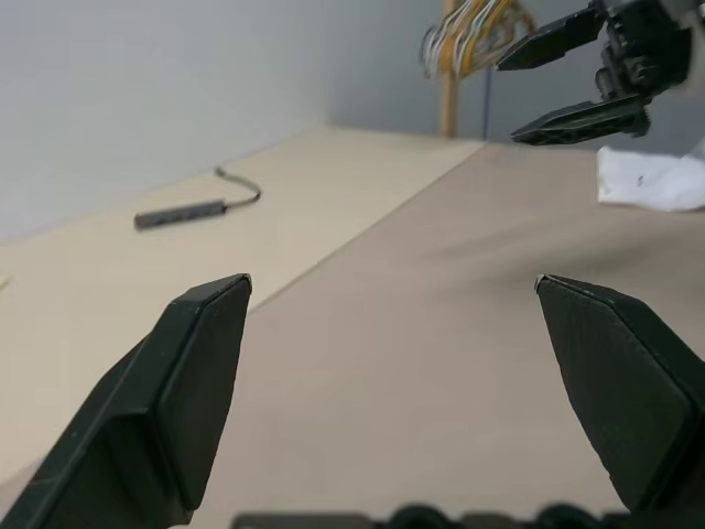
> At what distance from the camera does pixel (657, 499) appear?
Approx. 2.6 in.
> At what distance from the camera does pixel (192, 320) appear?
Approx. 2.9 in.
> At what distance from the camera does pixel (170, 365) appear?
Approx. 2.5 in.
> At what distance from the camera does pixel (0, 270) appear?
Approx. 19.0 in.
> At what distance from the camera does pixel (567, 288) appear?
Approx. 3.6 in.
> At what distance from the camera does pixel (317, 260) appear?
Approx. 17.5 in.
